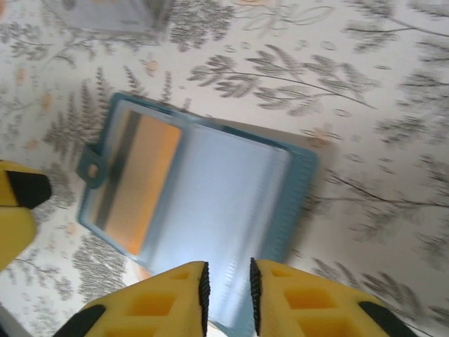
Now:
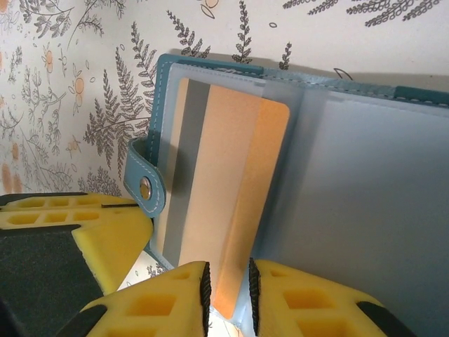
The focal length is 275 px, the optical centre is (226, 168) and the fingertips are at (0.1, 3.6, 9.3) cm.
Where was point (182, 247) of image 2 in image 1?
[111, 215]
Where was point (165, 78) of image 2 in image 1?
[115, 107]
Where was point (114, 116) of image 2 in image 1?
[73, 125]
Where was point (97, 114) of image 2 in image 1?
[59, 122]
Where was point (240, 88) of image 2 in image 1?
[158, 118]
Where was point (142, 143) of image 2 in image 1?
[94, 145]
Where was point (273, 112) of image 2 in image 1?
[173, 133]
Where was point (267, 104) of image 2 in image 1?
[170, 128]
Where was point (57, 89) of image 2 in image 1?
[24, 99]
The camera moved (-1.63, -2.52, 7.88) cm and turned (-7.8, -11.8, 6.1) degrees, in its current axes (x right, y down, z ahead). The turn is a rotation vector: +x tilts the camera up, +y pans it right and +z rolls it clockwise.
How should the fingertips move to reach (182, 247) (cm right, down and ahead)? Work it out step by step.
In image 1: (111, 215)
Lens distortion: small
Without the rotation = (111, 215) rotated by (7.8, 11.8, -6.1) degrees = (177, 184)
Disparity in y = 184 - 247 = -63 px
Pixels from centre = 184 - 168 = 16 px
Depth = (focal length * move down - pixels from centre * move ahead) / disparity = (275 * (-2.52) - 16 * 7.88) / (-63) = (-693 - 126.08) / (-63) = -819.08 / (-63) = 13.0 cm
Right of the camera = (x - centre x) * depth / focal length = (182 - 226) * 13.0 / 275 = -2.1 cm
Down from the camera = (y - centre y) * depth / focal length = (247 - 168) * 13.0 / 275 = 3.7 cm
Offset = (right, down, depth) - fingertips = (-2.1, 3.7, 13.0) - (0.1, 3.6, 9.3) = (-2.2, 0.1, 3.7) cm
Between the fingers? no
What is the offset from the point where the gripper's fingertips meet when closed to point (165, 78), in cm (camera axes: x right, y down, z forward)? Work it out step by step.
In image 1: (115, 107)
Lens distortion: small
Without the rotation = (115, 107) rotated by (7.8, 11.8, -6.1) degrees = (166, 80)
Disparity in y = 80 - 78 = 2 px, too small to triangulate
Depth: about 12.2 cm
Right of the camera = (x - centre x) * depth / focal length = (165 - 226) * 12.2 / 275 = -2.7 cm
Down from the camera = (y - centre y) * depth / focal length = (78 - 168) * 12.2 / 275 = -4.0 cm
Offset = (right, down, depth) - fingertips = (-2.7, -4.0, 12.2) - (0.1, 3.6, 9.3) = (-2.8, -7.6, 2.9) cm
Between the fingers? no
